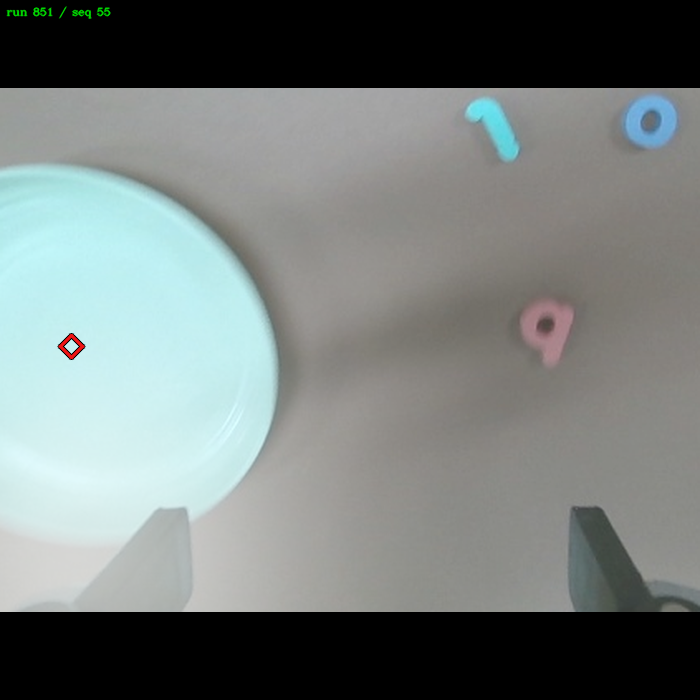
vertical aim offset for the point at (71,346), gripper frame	up by 1.3 cm
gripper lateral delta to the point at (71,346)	left by 17.0 cm
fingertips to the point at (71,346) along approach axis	16.5 cm
